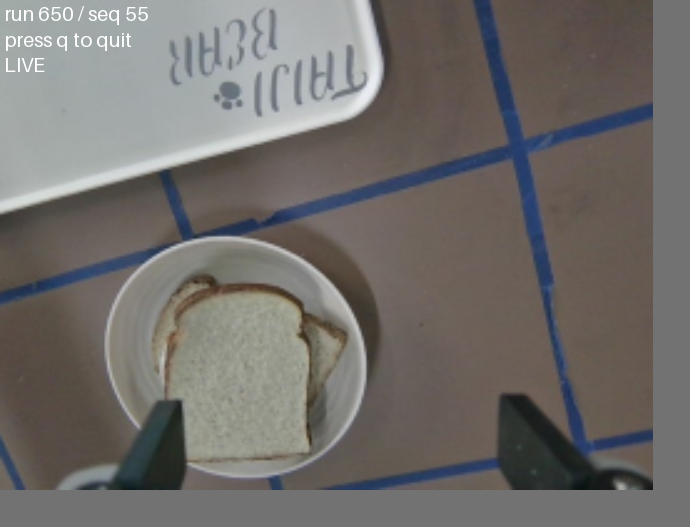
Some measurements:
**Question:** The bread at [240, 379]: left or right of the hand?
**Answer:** left

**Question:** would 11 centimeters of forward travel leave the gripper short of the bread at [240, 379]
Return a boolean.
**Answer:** true

